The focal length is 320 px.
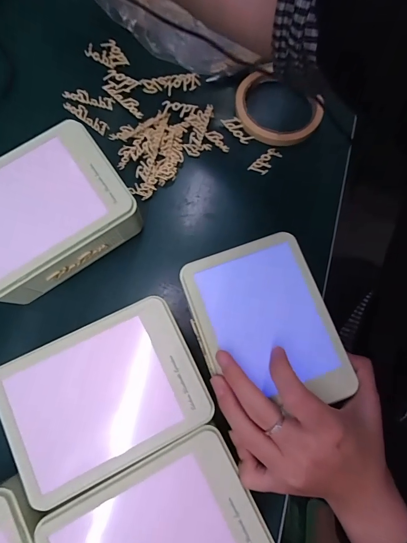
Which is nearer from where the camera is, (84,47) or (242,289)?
(242,289)

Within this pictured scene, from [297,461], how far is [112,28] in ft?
1.442

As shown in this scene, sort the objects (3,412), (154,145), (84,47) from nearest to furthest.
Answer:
(3,412) → (154,145) → (84,47)

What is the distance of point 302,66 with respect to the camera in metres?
0.226

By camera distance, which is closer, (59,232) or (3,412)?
(3,412)

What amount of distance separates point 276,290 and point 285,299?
0.39 inches

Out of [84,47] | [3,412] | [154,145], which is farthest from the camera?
[84,47]

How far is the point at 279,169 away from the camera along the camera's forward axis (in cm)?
37.6

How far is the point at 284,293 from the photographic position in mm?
260

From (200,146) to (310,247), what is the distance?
185mm

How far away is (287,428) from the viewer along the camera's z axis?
0.711 feet

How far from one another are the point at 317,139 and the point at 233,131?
92mm

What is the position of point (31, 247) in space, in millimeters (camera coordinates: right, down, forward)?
(-214, -30, 402)

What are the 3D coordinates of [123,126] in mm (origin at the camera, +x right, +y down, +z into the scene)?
(-85, -153, 342)

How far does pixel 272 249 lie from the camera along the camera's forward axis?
268 millimetres

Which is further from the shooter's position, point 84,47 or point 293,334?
point 84,47

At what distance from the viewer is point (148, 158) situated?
33.3 centimetres

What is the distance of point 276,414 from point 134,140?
0.290 m

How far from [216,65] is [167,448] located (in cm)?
37.2

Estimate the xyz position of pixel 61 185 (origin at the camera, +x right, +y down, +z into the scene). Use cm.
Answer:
(-17.3, -10.5, 39.3)

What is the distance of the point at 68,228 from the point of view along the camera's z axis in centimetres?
41.3

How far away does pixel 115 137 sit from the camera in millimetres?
341

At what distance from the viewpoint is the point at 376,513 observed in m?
0.234
